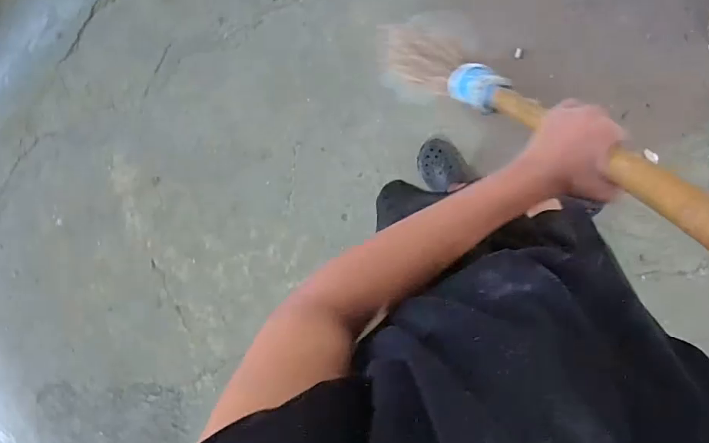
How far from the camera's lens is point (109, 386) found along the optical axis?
4.830 feet

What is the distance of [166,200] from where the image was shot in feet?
4.394

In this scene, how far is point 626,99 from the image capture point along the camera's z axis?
3.488ft

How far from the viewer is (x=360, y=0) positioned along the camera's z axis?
1.131 meters

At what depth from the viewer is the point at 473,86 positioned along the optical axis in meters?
0.631

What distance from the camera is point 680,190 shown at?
0.881 feet

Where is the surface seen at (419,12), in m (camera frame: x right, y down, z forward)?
(0.131, -0.529, 1.100)

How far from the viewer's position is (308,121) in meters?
1.238

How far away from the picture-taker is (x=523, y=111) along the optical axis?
1.725 feet

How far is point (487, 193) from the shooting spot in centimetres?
34.7
